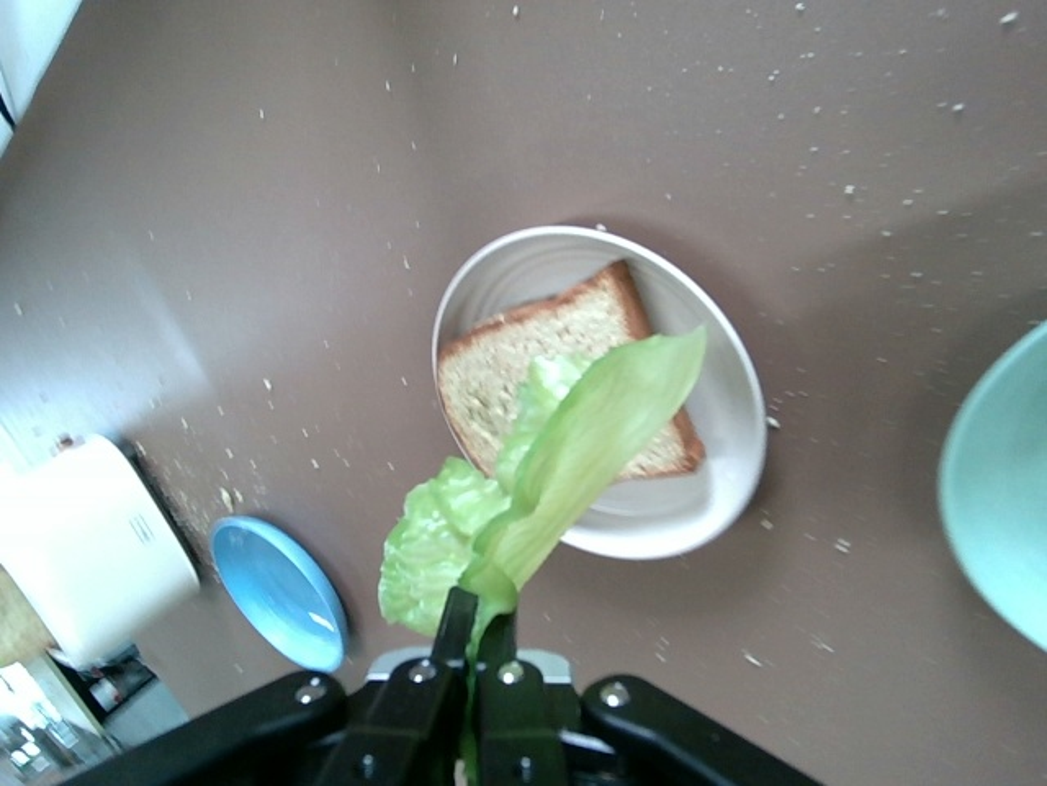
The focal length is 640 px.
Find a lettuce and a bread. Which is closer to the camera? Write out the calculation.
Lettuce: pixel (557, 475), depth ≈ 16.8 cm
Bread: pixel (493, 369), depth ≈ 35.9 cm
Compare the depths: 16.8 < 35.9
Closer: lettuce
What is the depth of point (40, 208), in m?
0.623
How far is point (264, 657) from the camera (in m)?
0.853
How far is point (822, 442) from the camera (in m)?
0.309
